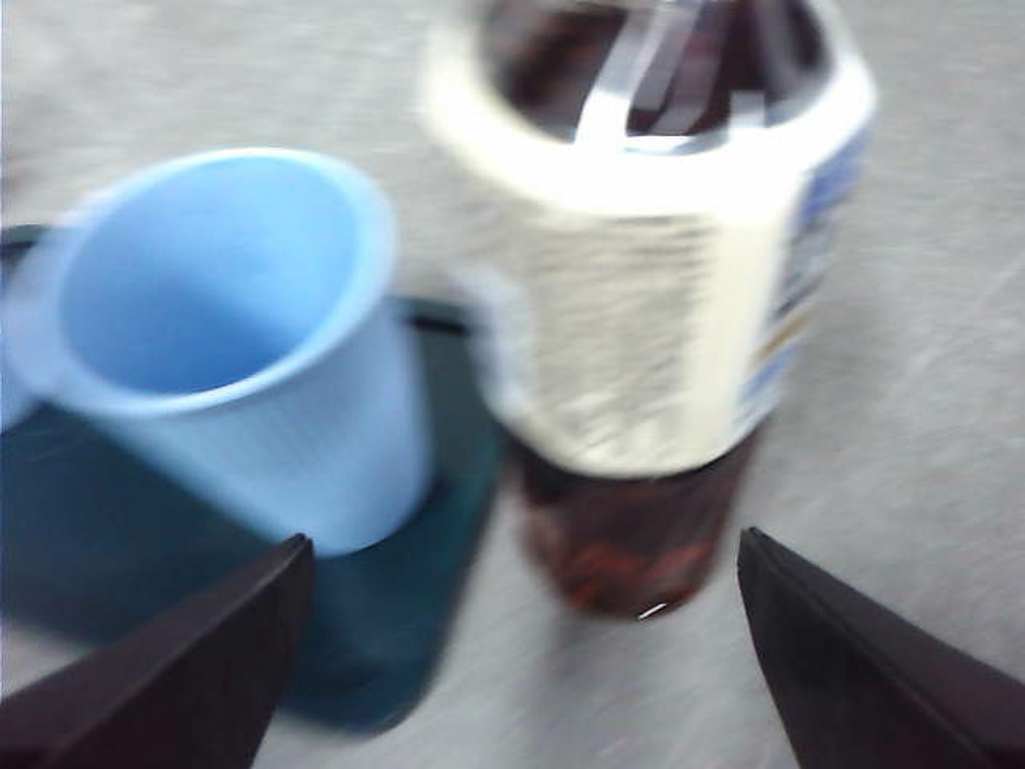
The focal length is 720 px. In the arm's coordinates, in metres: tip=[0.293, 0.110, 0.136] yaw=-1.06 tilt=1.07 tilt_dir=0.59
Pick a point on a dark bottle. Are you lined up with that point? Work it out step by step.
Dark bottle: at (660, 152)
Going straight down, the gripper lands at: (580, 733)
Error right in the picture ≈ 0.024 m
Error up in the picture ≈ 0.022 m
Picture right, in the arm's axes = (cos(yaw), sin(yaw)) = (cos(-1.06), sin(-1.06)) = (0.489, -0.872)
Picture up, in the arm's axes = (-sin(yaw), cos(yaw)) = (0.872, 0.489)
Move = error right × picture right + error up × picture up = 0.024 × (0.489, -0.872) + 0.022 × (0.872, 0.489) = (0.031, -0.010) m
Goal = tip + move = (0.293, 0.110) + (0.031, -0.010) = (0.324, 0.100) m
Distance to move = √(0.031² + (-0.010)²) = 0.033 m
Lined up (within 0.02 m)? 0.033 ≥ 0.02, so no
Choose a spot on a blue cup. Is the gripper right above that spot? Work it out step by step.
Blue cup: at (209, 311)
Going straight down, the gripper lands at: (580, 733)
Error right in the picture ≈ -0.100 m
Error up in the picture ≈ 0.097 m
Picture right, in the arm's axes = (cos(yaw), sin(yaw)) = (cos(-1.06), sin(-1.06)) = (0.489, -0.872)
Picture up, in the arm's axes = (-sin(yaw), cos(yaw)) = (0.872, 0.489)
Move = error right × picture right + error up × picture up = -0.100 × (0.489, -0.872) + 0.097 × (0.872, 0.489) = (0.036, 0.135) m
Goal = tip + move = (0.293, 0.110) + (0.036, 0.135) = (0.329, 0.245) m
Distance to move = √(0.036² + 0.135²) = 0.140 m
Lined up (within 0.02 m)? 0.140 ≥ 0.02, so no
